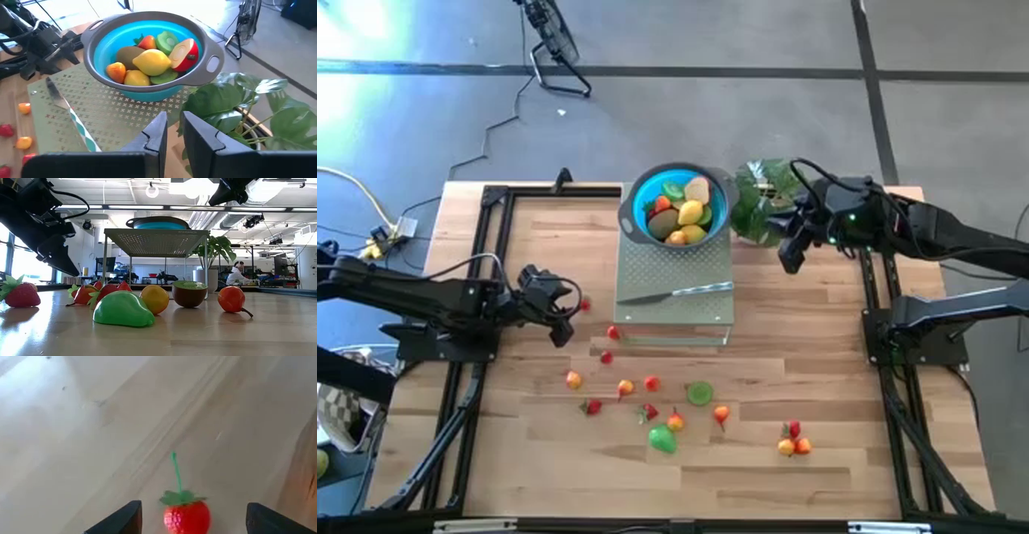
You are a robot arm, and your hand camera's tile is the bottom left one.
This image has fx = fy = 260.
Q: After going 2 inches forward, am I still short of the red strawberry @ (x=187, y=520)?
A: no
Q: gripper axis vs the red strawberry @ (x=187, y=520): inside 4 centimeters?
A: yes
